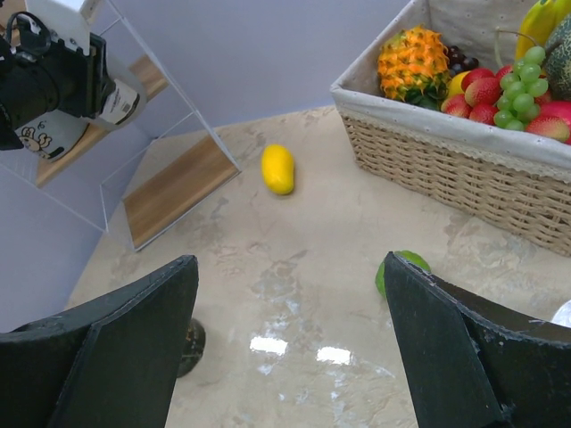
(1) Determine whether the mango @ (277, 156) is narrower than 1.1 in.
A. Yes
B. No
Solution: B. No
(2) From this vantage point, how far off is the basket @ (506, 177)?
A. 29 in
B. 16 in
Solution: B. 16 in
